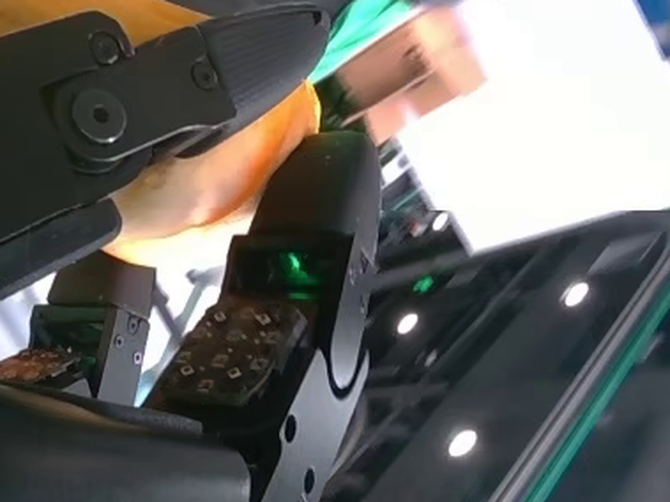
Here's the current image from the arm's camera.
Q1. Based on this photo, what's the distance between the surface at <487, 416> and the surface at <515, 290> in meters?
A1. 1.32 metres

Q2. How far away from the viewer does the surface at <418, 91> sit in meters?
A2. 2.65 metres

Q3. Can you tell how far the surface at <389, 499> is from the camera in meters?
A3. 4.32 metres

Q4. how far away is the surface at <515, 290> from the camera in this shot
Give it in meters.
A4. 5.49 metres

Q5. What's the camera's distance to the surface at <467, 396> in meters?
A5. 4.72 metres

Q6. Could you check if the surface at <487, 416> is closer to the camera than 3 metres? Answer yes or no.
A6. no

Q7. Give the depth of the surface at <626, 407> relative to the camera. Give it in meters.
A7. 3.94 metres

